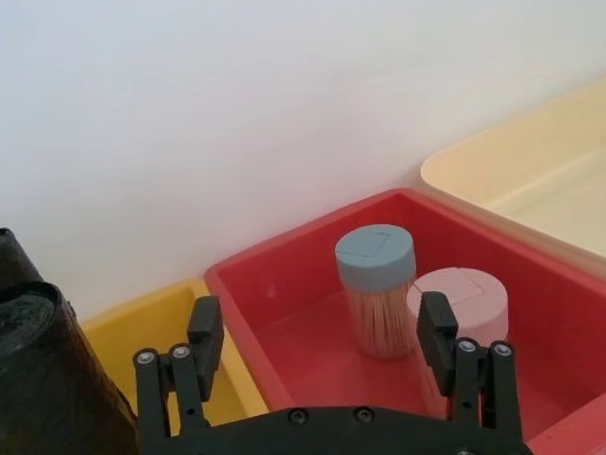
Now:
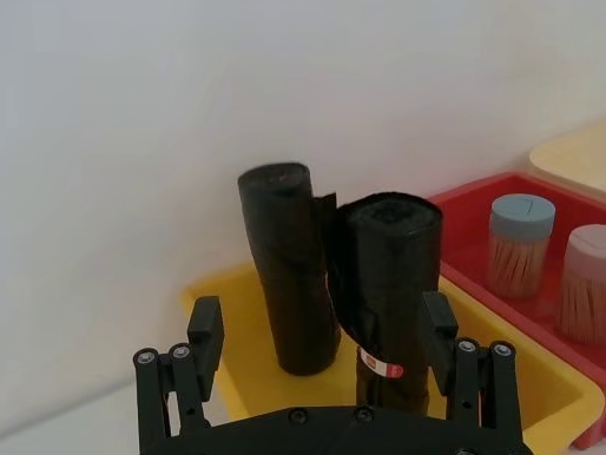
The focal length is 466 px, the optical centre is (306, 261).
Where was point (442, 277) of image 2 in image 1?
[241, 358]
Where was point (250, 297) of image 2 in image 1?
hidden
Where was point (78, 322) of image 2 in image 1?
out of view
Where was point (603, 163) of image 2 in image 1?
[535, 162]
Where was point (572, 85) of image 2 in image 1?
[472, 74]
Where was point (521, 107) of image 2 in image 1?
[402, 109]
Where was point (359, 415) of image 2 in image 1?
on the gripper
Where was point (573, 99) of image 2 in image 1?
[478, 91]
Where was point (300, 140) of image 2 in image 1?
[59, 192]
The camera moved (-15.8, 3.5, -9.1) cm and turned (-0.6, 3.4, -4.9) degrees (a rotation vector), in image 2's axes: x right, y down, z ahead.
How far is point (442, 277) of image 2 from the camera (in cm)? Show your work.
Same point in image 1: (241, 358)
Lens distortion: small
Without the rotation = (241, 358) rotated by (0.6, -3.4, 4.9) degrees = (205, 347)
Shift in x = 205 - 442 = -237 px
Pixels from centre = 205 - 306 = -101 px
Depth = (focal length · move right - pixels from centre · move ahead) / shift = (466 · (-15.8) - (-101) · (-9.1)) / (-237) = (-7362.8 - 919.1) / (-237) = -8281.9 / (-237) = 34.9 cm
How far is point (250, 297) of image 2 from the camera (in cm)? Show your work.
Same point in image 1: hidden, so can't triangulate
Estimated depth ≈ 38.5 cm
